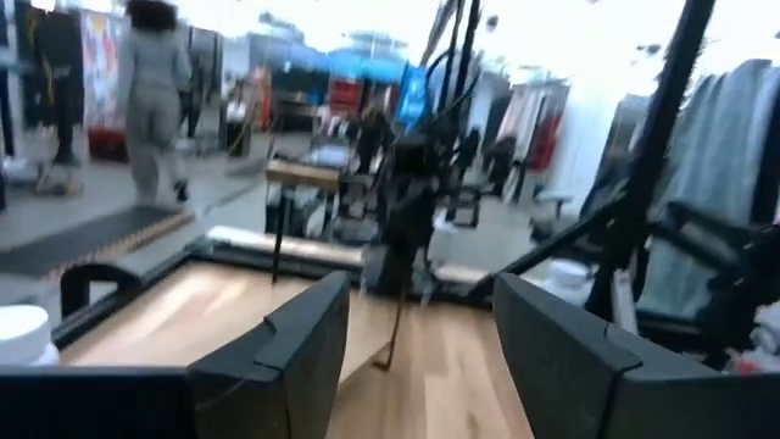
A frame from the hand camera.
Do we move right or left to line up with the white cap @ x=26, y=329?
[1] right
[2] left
2
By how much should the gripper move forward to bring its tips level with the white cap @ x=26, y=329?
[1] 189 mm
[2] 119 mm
2
